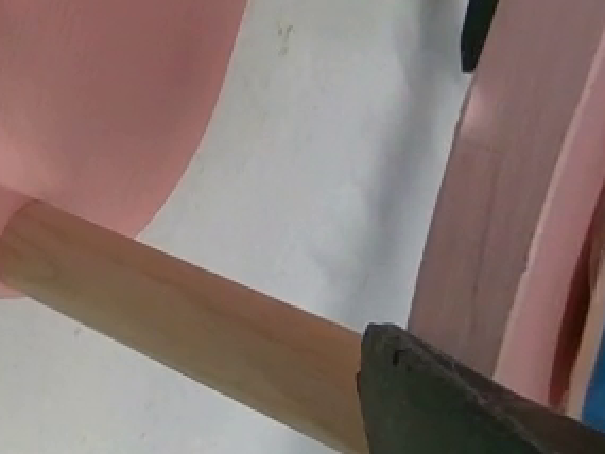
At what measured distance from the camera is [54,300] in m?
0.273

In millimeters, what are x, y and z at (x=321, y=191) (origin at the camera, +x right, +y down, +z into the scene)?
(9, -21, 557)

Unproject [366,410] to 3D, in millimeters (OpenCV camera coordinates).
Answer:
(9, 29, 149)

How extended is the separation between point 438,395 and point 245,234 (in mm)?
372

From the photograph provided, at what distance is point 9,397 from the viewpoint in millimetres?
352

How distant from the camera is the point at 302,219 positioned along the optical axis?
0.546 metres

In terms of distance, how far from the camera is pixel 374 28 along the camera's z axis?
549 millimetres

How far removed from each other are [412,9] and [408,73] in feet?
0.149

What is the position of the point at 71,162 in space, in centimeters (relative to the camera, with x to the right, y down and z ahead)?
(-7.7, -2.2, 29.8)

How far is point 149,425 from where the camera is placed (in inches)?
18.12

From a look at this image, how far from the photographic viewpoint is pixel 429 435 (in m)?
0.120

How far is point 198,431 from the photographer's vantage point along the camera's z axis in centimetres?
51.2

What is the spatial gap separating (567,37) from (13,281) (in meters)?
0.194

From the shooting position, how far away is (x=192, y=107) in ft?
1.156

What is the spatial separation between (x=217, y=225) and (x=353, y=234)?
0.594 ft

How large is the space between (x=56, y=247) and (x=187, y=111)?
10.0 cm

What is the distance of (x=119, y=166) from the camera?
0.323 metres

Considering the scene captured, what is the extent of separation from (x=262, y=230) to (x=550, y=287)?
354 mm
